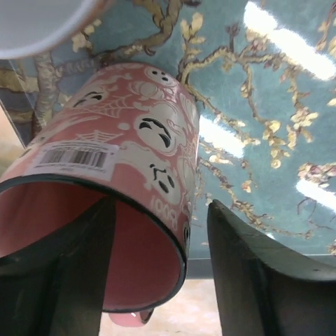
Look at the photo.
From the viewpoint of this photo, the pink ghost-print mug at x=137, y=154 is 5 inches away.
